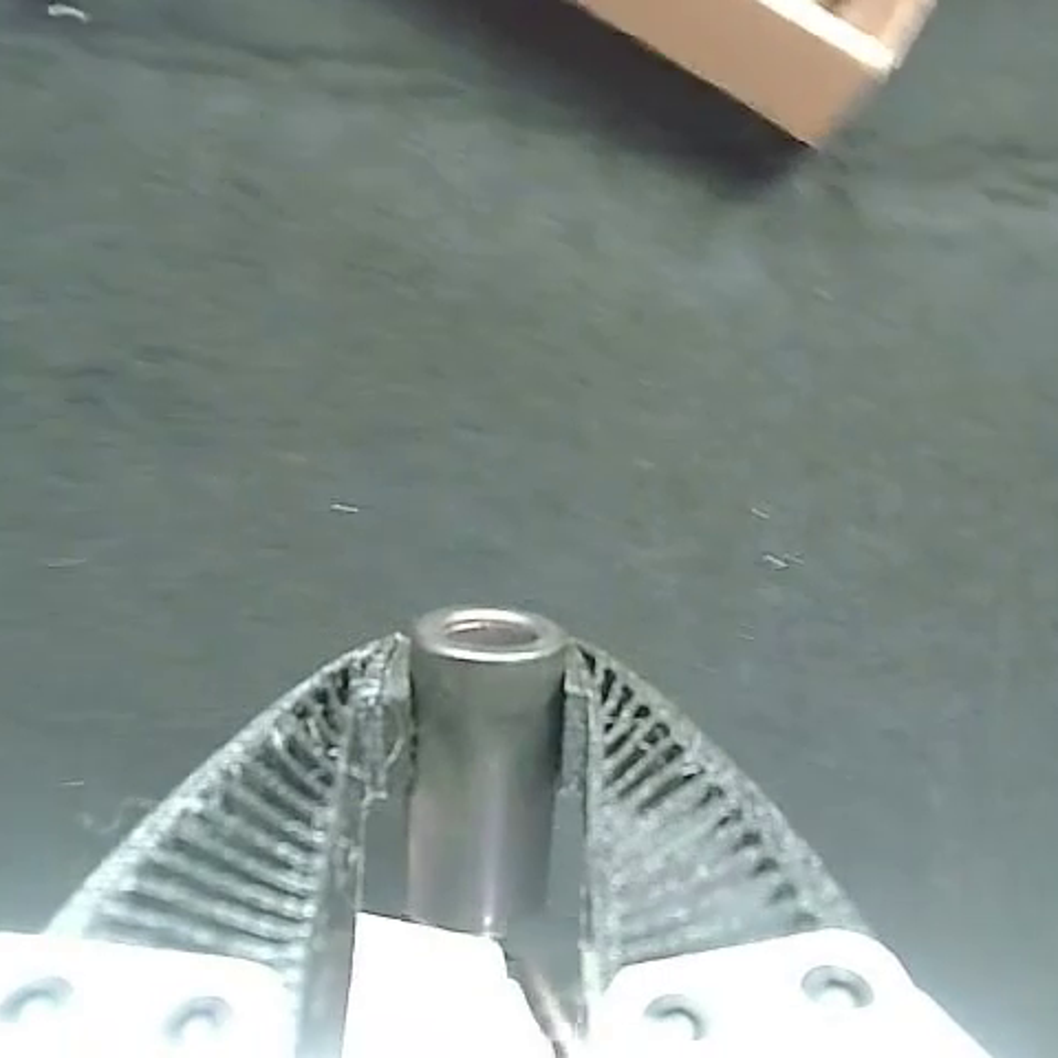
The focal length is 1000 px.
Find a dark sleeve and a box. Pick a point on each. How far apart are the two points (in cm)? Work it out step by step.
Dark sleeve: pixel (483, 763), depth: about 12.3 cm
Box: pixel (750, 47), depth: about 24.5 cm
Gap in the image plane: about 15.7 cm
Depth gap = 24.5 - 12.3 = 12.2 cm
Distance = sqrt(gap in the image plane^2 + depth gap^2) = sqrt(15.7^2 + 12.2^2) = 19.9 cm
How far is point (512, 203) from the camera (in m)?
0.26
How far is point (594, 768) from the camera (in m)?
0.11
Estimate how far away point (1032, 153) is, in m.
0.28
